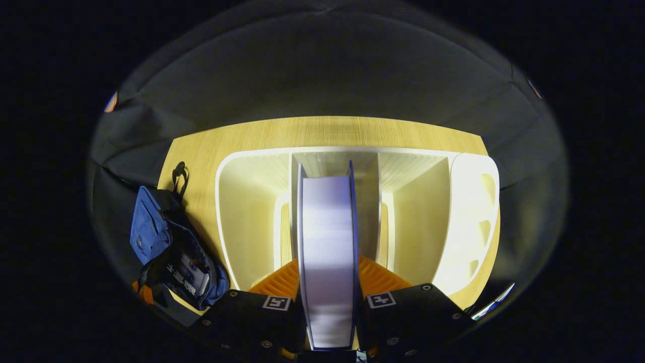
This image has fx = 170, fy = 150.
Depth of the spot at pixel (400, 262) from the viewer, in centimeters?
26.1 centimeters
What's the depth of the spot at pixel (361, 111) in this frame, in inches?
13.9 inches
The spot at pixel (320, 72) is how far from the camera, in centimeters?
21.3 centimeters
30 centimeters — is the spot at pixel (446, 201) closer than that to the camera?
yes
